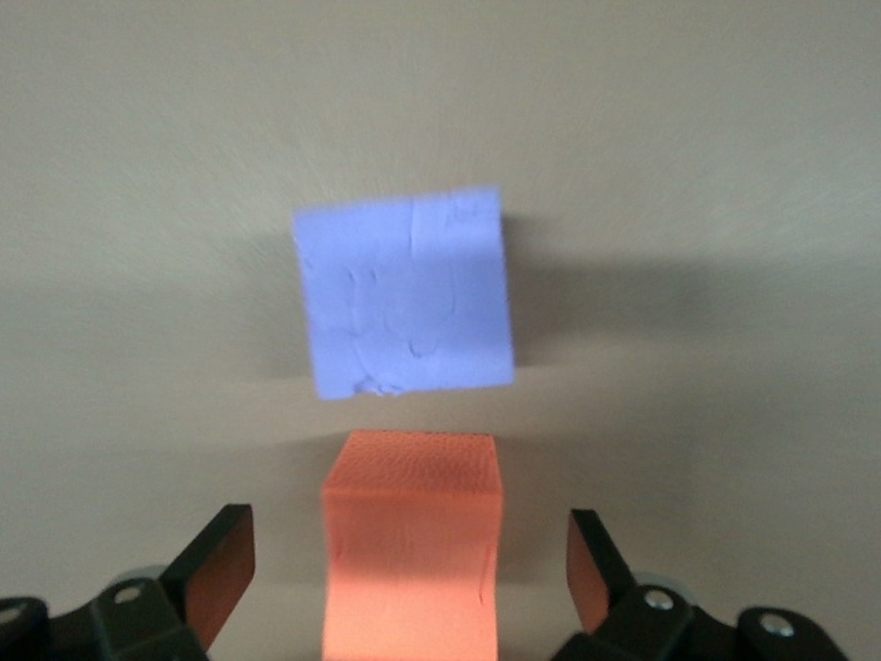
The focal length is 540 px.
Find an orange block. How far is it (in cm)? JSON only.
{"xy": [410, 496], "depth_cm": 17.1}
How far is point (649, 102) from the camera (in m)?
0.207
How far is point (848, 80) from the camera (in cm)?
20.4
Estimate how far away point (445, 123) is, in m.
0.210
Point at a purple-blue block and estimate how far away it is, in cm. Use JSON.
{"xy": [405, 292], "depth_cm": 16.0}
